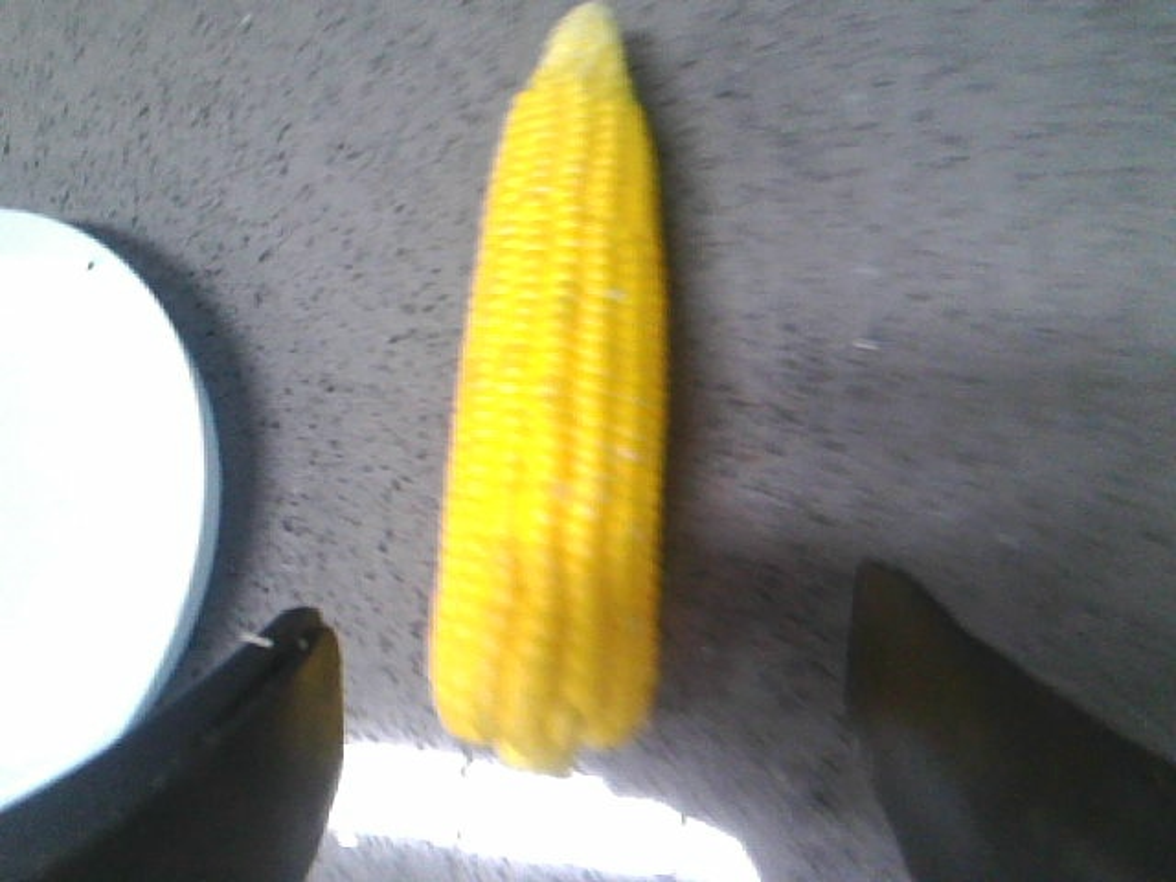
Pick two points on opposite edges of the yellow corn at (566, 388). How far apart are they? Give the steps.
Real size ~ 4.8 cm
Edges: (458, 384), (668, 392)
Apparent size = sqrt((668 - 458)**2 + (392 - 384)**2) = 210 px
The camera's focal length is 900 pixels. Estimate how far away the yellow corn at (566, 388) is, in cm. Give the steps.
Depth = focal length * real size / apparent size = 900 * 4.8 / 210 = 20.6 cm
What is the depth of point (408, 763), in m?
0.225
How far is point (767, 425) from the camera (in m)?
0.226
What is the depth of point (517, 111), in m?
0.222
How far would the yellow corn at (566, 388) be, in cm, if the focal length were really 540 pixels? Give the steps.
Depth = focal length * real size / apparent size = 540 * 4.8 / 210 = 12.3 cm
